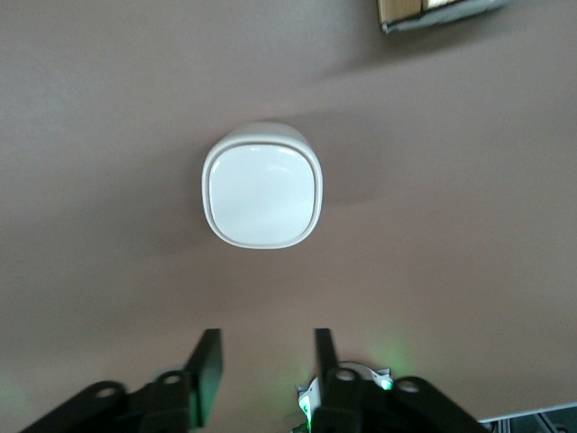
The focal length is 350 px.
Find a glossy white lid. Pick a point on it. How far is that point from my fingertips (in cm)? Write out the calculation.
Where the fingertips would meet: at (270, 336), depth ≈ 15.5 cm
Glossy white lid: at (261, 173), depth ≈ 37.2 cm
Ahead = object depth - fingertip depth = 37.2 - 15.5 = 21.7 cm
Right of the fingertips ≈ -2.3 cm
Down from the fingertips ≈ -10.0 cm
Straight-line distance = √(ahead² + right² + down²) = √(21.7² + (-2.3)² + (-10.0)²) = 24.0 cm
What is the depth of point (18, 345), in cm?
62.0
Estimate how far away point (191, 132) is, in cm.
47.3
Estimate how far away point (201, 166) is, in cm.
49.3
